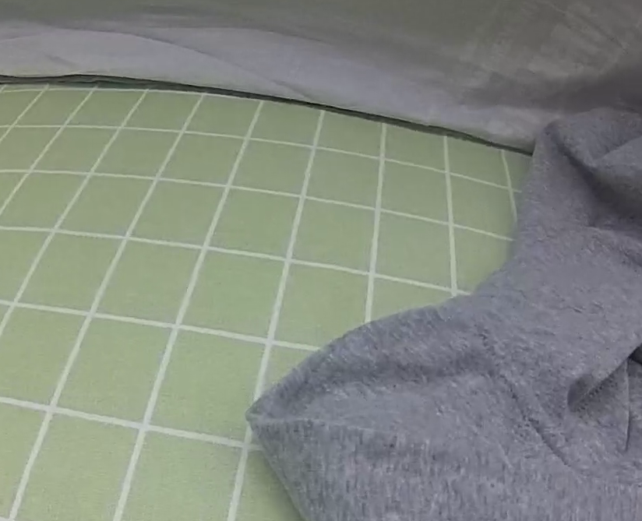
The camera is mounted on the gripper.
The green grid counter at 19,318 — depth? 0.226 m
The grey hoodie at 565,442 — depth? 0.195 m
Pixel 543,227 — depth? 0.290 m
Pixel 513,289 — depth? 0.238 m
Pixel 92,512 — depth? 0.170 m
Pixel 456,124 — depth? 0.358 m
